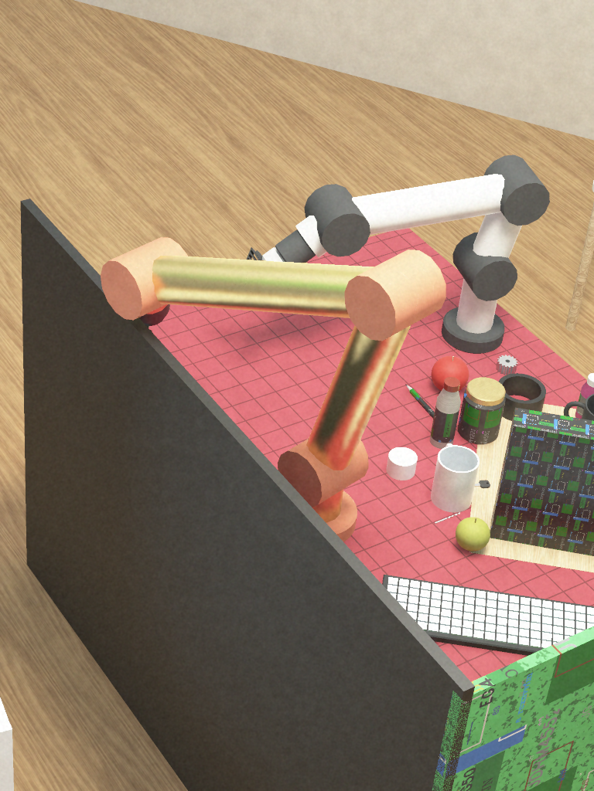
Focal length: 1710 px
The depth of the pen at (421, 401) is 10.9 ft.
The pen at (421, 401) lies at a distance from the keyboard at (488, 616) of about 1.9 ft.
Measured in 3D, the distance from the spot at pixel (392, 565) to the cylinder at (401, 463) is 0.8 ft.
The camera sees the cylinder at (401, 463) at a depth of 10.3 ft.
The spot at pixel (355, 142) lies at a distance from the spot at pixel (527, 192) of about 7.2 ft.
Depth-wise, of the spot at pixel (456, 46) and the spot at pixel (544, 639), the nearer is the spot at pixel (544, 639).
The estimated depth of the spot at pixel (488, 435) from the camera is 10.6 ft.
